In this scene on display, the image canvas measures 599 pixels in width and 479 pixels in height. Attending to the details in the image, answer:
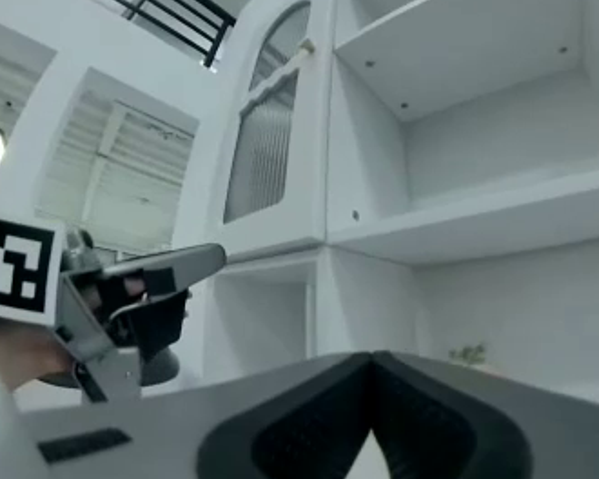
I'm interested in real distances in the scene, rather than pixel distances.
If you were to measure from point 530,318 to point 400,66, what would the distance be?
1.520 ft

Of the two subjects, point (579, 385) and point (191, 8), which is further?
point (191, 8)

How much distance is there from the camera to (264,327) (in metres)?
0.548

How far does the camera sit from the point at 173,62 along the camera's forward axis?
1635 millimetres

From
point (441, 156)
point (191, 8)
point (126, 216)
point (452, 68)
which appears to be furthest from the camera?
point (126, 216)

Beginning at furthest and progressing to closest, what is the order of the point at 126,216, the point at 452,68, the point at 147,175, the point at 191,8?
the point at 126,216
the point at 147,175
the point at 191,8
the point at 452,68

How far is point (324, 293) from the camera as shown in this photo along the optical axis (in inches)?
11.93

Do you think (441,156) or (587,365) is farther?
(441,156)

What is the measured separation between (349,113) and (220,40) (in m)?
2.473

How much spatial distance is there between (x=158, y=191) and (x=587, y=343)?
12.225 feet

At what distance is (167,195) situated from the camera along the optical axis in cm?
333.2

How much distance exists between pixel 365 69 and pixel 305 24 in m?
0.194

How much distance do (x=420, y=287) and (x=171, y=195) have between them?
11.384ft

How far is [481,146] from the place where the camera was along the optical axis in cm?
40.2

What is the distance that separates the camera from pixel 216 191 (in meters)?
0.535

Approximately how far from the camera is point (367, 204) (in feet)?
1.261

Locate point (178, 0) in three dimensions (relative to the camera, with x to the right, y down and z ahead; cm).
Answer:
(-116.6, -199.2, 188.4)

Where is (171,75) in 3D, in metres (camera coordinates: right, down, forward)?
(-0.891, -1.046, 1.626)

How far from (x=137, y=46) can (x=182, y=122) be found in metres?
0.580

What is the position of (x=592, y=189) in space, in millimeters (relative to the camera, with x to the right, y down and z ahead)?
(205, -33, 123)

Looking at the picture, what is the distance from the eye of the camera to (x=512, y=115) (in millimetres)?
362

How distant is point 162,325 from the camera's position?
0.245 m

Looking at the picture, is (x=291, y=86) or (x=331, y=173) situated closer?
(x=331, y=173)
